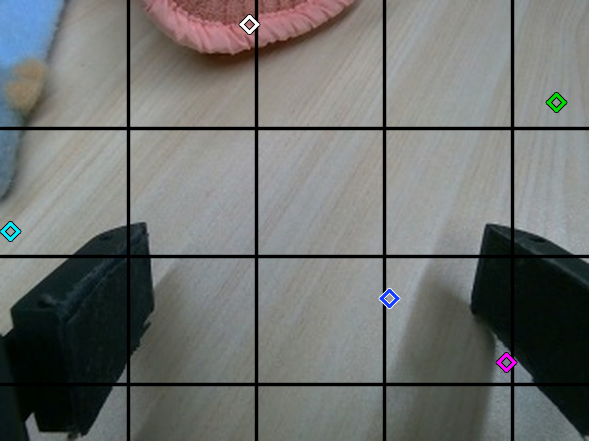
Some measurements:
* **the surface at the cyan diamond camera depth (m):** 0.109
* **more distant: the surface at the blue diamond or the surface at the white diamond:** surface at the white diamond
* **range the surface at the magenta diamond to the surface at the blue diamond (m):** 0.032
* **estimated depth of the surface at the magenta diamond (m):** 0.100
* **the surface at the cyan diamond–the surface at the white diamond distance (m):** 0.096
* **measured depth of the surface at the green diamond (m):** 0.140
